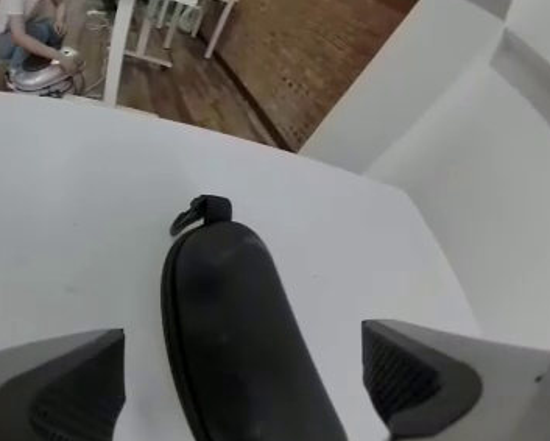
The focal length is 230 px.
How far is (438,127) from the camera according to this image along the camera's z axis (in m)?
1.064

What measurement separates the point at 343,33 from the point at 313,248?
1688 millimetres

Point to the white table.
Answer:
(5, 212)

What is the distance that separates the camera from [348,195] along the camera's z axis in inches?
13.15

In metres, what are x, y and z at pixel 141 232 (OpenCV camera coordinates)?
(-0.087, 0.009, 0.138)

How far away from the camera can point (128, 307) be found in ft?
0.360

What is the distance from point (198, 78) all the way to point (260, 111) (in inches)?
24.54

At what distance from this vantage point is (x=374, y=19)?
1140mm

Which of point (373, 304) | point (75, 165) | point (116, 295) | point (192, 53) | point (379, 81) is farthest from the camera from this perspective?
point (192, 53)

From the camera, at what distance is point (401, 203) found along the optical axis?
467 mm

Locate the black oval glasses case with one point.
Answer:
[246,368]

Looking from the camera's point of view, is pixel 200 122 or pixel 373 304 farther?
pixel 200 122

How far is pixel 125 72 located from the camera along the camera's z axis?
1.310m

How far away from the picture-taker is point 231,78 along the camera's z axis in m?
2.080

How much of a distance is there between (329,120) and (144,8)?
2834 mm

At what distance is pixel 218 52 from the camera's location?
2.180 meters

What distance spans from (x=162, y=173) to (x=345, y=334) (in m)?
0.204

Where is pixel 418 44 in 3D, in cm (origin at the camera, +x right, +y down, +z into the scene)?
(70.5, -80.7, 89.2)

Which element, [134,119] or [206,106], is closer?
[134,119]
